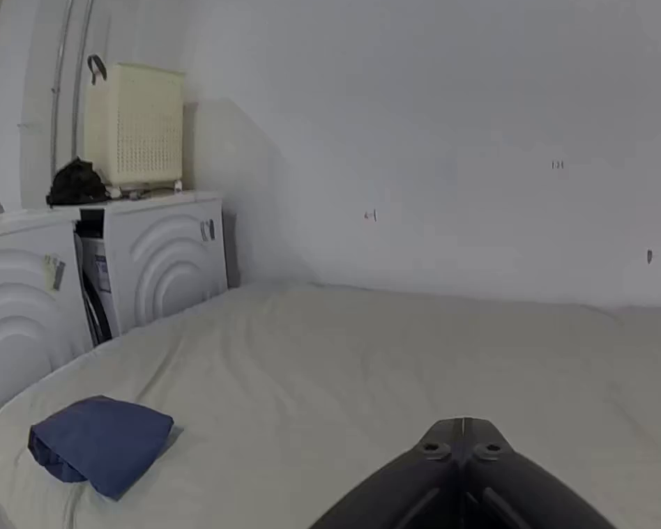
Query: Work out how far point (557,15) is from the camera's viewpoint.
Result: roughly 97.7cm
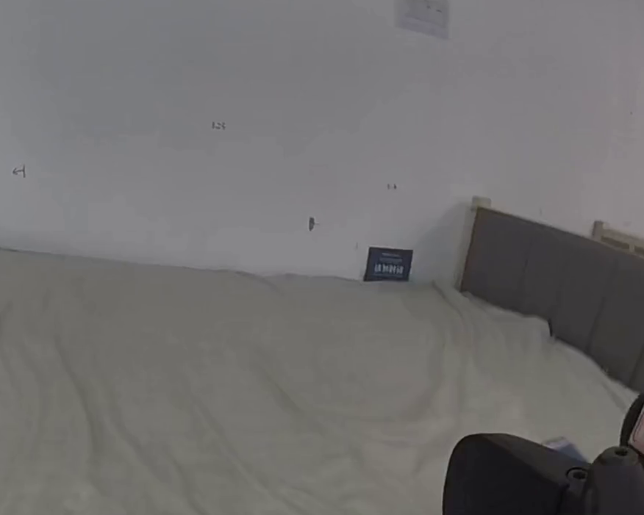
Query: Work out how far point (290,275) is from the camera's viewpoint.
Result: roughly 135.4cm
